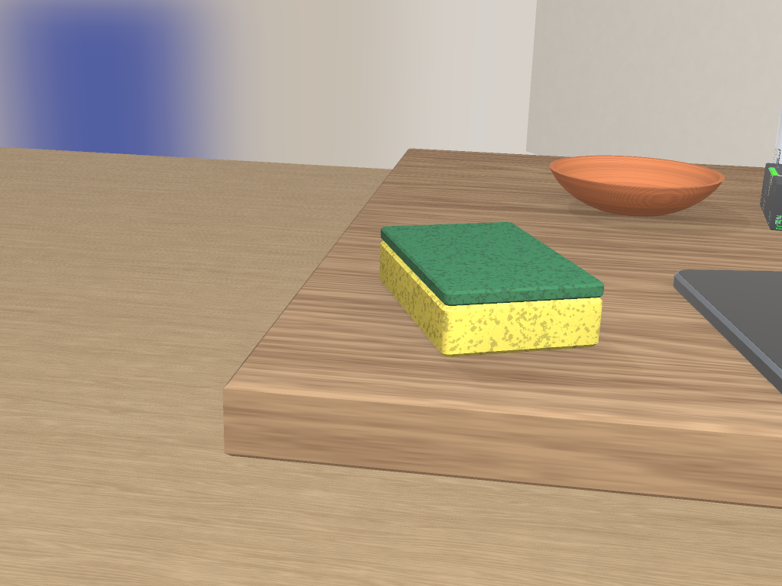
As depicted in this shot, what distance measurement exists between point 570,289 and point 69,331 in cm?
252.5

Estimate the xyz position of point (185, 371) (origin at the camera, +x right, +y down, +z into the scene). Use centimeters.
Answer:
(-52.2, 19.8, 247.4)

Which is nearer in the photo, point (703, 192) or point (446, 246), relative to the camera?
point (446, 246)

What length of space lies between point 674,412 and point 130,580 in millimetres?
1455

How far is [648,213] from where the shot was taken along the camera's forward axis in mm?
616

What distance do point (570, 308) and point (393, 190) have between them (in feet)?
1.014

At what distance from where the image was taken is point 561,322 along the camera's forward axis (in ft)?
1.281

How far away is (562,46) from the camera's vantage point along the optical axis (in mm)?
5359

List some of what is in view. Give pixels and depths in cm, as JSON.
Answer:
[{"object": "bowl", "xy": [635, 175], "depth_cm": 68.8}]

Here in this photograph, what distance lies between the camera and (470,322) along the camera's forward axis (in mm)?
380

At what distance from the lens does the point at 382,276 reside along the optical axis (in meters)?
0.469

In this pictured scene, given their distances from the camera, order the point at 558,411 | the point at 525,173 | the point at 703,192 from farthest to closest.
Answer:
the point at 525,173 > the point at 703,192 > the point at 558,411

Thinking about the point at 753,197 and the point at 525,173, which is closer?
the point at 753,197

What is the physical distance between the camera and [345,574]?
1.656 meters

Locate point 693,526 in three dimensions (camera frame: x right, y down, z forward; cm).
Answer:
(56.9, 43.9, 183.9)

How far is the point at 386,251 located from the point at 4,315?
2619mm

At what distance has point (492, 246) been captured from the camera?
17.29 inches

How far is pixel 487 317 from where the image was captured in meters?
0.381
